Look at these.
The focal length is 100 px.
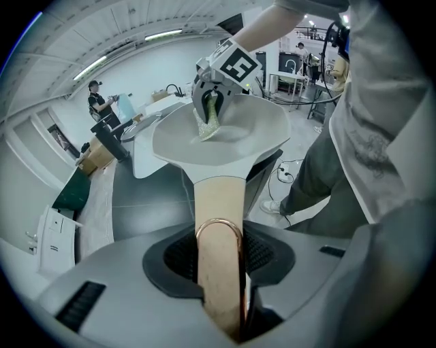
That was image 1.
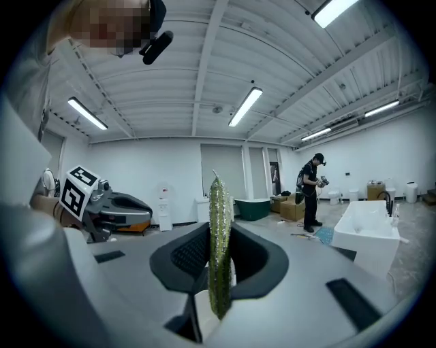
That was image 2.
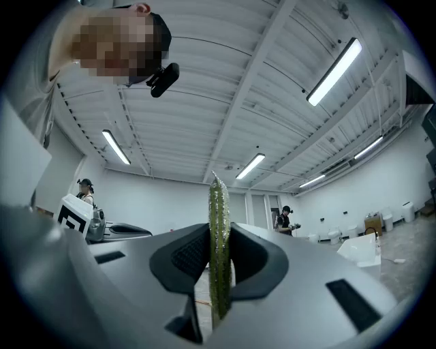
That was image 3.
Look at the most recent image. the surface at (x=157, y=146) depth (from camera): 2.22 metres
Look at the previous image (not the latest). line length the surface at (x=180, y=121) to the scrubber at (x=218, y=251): 3.01 metres
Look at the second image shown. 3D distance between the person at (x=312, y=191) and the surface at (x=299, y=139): 3.03 metres
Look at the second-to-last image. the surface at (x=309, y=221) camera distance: 1.71 metres
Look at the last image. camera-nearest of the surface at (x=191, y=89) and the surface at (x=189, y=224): the surface at (x=191, y=89)
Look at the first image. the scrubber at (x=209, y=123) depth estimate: 0.27 metres
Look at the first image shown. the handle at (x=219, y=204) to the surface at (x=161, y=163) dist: 0.27 metres
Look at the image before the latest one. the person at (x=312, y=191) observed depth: 1.66 metres
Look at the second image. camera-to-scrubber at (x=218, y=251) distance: 0.07 metres
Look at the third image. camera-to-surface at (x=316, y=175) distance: 3.10 metres
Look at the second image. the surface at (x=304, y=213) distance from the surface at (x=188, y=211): 3.36 metres
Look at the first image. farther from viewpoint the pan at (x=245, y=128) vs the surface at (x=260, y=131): the pan at (x=245, y=128)
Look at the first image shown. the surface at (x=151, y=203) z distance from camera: 0.23 metres
